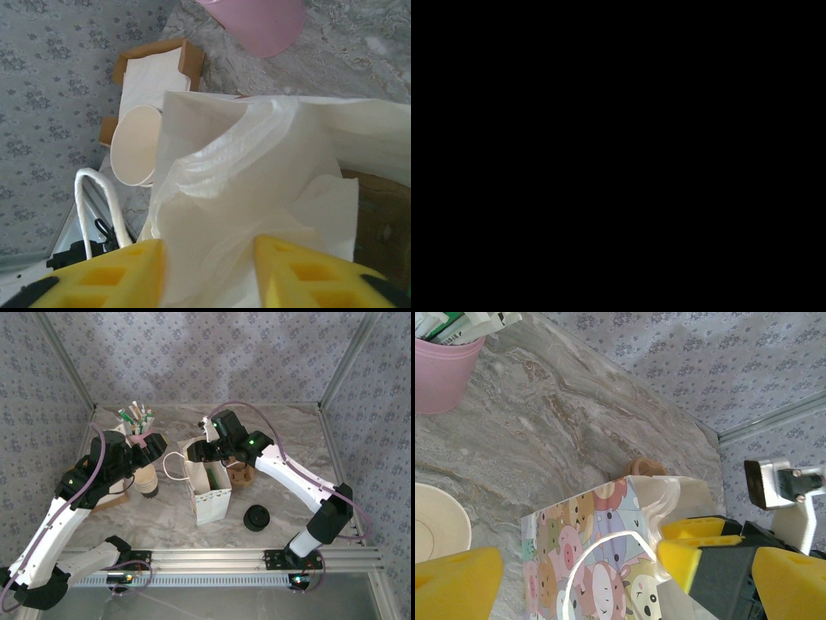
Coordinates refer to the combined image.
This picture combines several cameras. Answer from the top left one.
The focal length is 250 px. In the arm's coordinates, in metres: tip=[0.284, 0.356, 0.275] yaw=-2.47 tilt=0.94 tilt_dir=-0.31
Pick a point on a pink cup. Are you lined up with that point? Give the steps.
Pink cup: pixel (257, 22)
Spot straight below the gripper: (208, 249)
Offset right in the picture ≈ -0.042 m, ignoring height (the point only appears right of the landing spot because of the viewpoint)
Offset up in the picture ≈ 0.262 m
Picture right, in the arm's axes = (cos(yaw), sin(yaw)) = (cos(-2.47), sin(-2.47)) = (-0.783, -0.622)
Picture up, in the arm's axes = (-sin(yaw), cos(yaw)) = (0.622, -0.783)
Move = offset right · picture right + offset up · picture up = -0.042 · (-0.783, -0.622) + 0.262 · (0.622, -0.783) = (0.196, -0.179) m
Target = tip + move = (0.284, 0.356) + (0.196, -0.179) = (0.480, 0.177) m
Length of the move = √(0.196² + (-0.179)²) = 0.265 m
Lined up (within 0.02 m)? 0.265 ≥ 0.02, so no
